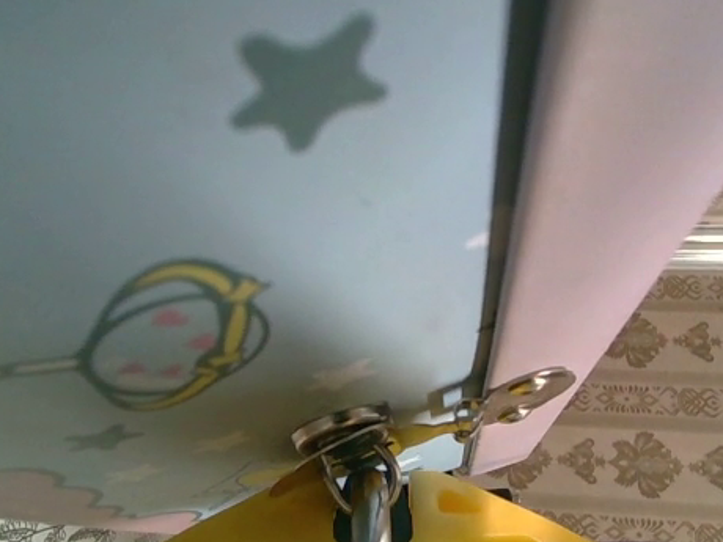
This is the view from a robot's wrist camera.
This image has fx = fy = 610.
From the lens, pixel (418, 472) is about 9.0 cm away.
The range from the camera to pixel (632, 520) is 62.1 cm.
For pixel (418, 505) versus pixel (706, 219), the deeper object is pixel (706, 219).
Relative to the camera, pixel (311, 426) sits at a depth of 7.8 cm.
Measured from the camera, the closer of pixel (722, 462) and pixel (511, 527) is pixel (511, 527).
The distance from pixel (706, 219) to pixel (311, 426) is 76.1 cm.
